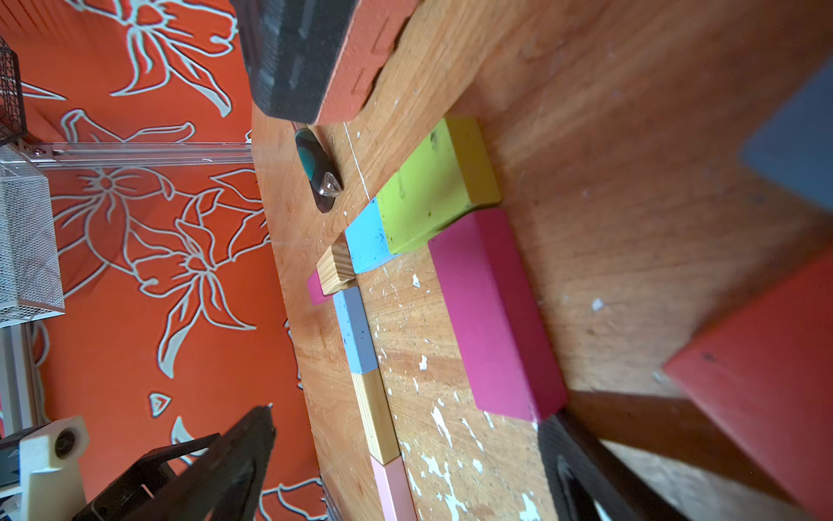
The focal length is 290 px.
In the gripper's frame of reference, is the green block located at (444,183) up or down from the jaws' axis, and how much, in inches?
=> up 2.5 inches
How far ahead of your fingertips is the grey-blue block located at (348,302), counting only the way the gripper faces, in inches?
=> 4.9 inches
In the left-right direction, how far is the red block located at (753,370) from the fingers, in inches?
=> right 2.1 inches
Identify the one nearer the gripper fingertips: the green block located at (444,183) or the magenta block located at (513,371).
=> the magenta block
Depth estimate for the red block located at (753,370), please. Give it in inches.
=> 1.8 inches
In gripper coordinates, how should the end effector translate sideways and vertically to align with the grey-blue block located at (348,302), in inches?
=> left 1.9 inches, down 1.7 inches
